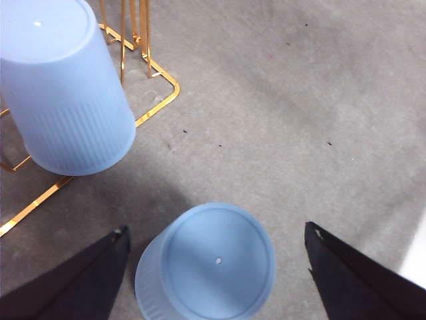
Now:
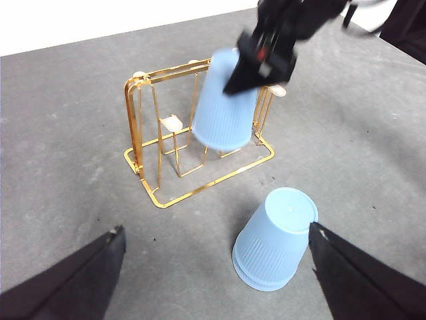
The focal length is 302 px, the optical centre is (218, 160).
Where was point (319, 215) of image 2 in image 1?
[261, 176]
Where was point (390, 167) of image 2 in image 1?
[341, 75]
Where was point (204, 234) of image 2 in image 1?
hidden
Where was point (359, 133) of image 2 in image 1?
[296, 30]
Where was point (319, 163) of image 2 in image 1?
[248, 89]
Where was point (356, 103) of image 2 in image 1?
out of view
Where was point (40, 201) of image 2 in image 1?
out of view
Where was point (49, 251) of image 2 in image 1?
out of view
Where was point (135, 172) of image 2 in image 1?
out of view
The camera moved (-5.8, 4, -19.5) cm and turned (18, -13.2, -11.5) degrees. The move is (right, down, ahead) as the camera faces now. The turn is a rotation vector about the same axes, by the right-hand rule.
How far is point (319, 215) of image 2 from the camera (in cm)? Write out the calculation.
Same point in image 1: (261, 176)
Lens distortion: small
Corrected for the turn = (261, 176) rotated by (-18, 13.2, 11.5) degrees = (327, 298)
Shift in y = 298 - 215 = 83 px
Pixels from centre = 298 - 160 = 138 px
Depth = (focal length × move down - pixels from centre × move ahead) / shift = (302 × 4 - 138 × (-19.5)) / 83 = (1208 - (-2691)) / 83 = 3899 / 83 = 47.0 cm
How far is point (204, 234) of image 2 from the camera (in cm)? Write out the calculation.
Same point in image 1: hidden, so can't triangulate
Depth ≈ 42.0 cm
